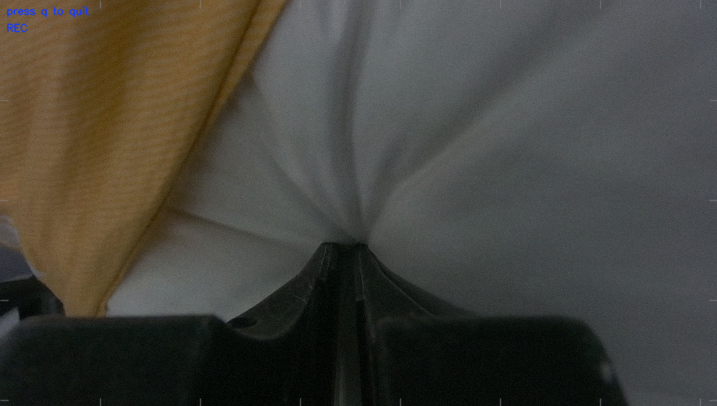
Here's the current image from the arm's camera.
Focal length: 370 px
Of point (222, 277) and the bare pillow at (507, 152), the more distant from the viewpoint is point (222, 277).
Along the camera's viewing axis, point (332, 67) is 119 mm out.
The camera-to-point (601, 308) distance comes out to 115 mm.
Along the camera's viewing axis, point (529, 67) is 103 mm out.
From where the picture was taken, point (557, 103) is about 104 mm away.
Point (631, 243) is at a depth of 110 mm.
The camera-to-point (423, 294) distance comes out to 130 mm.
